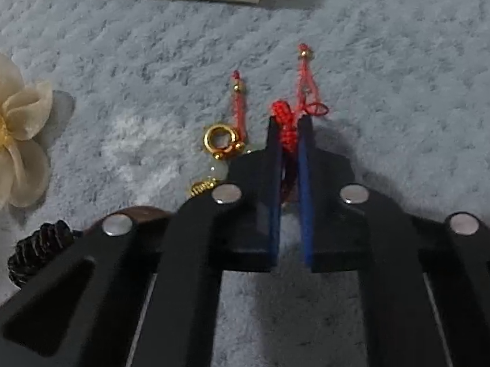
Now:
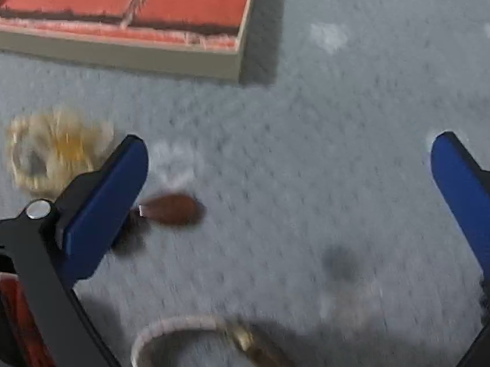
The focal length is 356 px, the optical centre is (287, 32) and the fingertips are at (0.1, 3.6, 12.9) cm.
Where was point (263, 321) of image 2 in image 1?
out of view
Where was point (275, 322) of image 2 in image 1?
out of view
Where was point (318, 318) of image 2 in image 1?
out of view
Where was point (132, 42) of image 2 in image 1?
out of view
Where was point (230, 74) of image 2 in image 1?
out of view
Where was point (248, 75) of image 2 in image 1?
out of view
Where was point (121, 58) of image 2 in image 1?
out of view
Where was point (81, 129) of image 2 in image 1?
[5, 93]
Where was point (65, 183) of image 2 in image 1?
out of view
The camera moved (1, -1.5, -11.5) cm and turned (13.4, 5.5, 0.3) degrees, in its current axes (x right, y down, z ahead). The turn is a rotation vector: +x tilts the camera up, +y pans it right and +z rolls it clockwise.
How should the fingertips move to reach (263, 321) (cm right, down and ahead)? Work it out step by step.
In image 1: out of view, so can't triangulate
Depth by eye ≈ 14.5 cm
Right of the camera ≈ -1.3 cm
Down from the camera ≈ 15.7 cm
From the fingertips = (right, down, depth) − fingertips = (-1.3, 15.7, 14.5) − (0.1, 3.6, 12.9) = (-1.4, 12.1, 1.6) cm
Would the fingertips close on that exact spot? no
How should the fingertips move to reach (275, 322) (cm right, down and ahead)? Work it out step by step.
In image 1: out of view, so can't triangulate
Depth by eye ≈ 14.5 cm
Right of the camera ≈ -0.7 cm
Down from the camera ≈ 15.7 cm
From the fingertips = (right, down, depth) − fingertips = (-0.7, 15.7, 14.5) − (0.1, 3.6, 12.9) = (-0.8, 12.1, 1.6) cm
Would the fingertips close on that exact spot? no
